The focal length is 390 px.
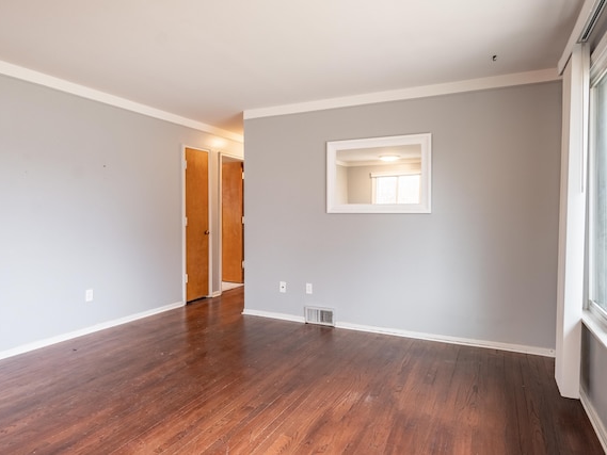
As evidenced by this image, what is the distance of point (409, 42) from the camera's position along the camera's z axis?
9.24 ft

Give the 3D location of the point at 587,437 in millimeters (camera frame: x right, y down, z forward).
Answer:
(1542, 1143, 2123)

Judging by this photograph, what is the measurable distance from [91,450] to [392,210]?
3064 millimetres

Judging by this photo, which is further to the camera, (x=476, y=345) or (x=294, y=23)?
(x=476, y=345)

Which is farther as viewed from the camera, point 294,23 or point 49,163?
point 49,163

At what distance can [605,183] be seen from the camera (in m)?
2.36

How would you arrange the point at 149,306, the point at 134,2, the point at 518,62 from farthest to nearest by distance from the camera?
1. the point at 149,306
2. the point at 518,62
3. the point at 134,2

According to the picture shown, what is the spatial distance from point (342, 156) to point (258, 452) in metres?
3.00

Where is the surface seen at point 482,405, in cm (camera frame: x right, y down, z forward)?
(114, 113, 248)

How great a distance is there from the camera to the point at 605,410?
2.08 meters

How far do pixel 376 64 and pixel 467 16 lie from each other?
35.0 inches

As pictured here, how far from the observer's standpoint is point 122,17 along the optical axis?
2.42 metres

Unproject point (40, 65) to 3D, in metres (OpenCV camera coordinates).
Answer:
(-2.21, -1.36, 3.23)

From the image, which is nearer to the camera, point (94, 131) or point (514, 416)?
point (514, 416)

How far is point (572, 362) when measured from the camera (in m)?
2.51

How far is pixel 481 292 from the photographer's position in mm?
3562

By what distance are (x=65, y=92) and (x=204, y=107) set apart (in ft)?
4.51

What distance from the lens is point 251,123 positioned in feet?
15.3

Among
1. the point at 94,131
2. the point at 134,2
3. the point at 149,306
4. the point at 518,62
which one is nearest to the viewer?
the point at 134,2

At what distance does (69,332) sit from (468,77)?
4435mm

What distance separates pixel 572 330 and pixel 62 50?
162 inches

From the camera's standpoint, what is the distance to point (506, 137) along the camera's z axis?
346cm

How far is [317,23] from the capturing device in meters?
2.55
